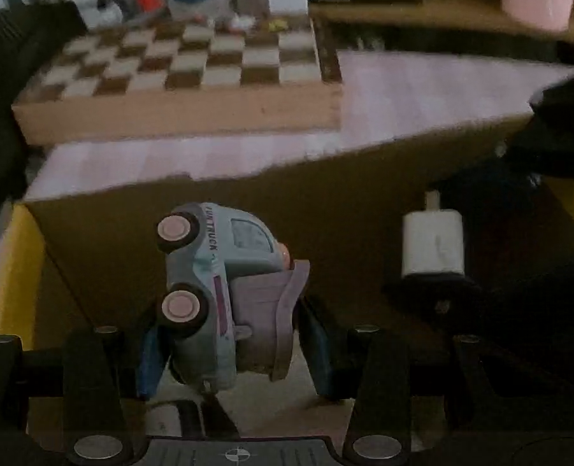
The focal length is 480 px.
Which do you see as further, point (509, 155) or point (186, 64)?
point (186, 64)

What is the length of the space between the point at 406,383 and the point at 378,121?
13.32 inches

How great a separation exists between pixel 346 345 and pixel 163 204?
0.108m

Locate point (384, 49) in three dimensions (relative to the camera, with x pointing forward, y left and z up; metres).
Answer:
(0.520, -0.118, 0.211)

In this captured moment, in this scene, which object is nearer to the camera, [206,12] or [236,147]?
[236,147]

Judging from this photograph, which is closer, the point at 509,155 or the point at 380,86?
the point at 509,155

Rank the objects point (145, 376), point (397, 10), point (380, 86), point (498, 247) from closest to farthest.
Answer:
1. point (145, 376)
2. point (498, 247)
3. point (380, 86)
4. point (397, 10)

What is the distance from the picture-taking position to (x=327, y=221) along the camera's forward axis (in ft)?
0.676

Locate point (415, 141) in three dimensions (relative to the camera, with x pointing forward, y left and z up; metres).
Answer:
(0.193, -0.054, 0.038)

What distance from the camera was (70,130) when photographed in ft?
1.232

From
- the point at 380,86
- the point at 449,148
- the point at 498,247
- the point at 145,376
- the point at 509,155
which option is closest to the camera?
the point at 145,376

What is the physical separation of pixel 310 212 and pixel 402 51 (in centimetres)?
39.9

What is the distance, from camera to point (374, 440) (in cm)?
6.5

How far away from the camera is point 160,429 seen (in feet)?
0.638

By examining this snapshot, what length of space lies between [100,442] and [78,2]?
634 mm

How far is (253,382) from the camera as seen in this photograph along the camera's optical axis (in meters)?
0.213

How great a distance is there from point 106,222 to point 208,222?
65mm

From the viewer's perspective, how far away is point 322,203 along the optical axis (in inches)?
7.85

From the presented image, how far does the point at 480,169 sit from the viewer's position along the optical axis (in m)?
0.187

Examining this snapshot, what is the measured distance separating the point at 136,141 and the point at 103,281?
20.6 cm

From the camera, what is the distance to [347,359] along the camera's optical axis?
9.9 centimetres

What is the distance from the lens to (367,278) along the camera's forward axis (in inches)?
9.22

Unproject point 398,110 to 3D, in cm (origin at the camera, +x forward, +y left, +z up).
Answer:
(40.2, -10.0, 10.6)
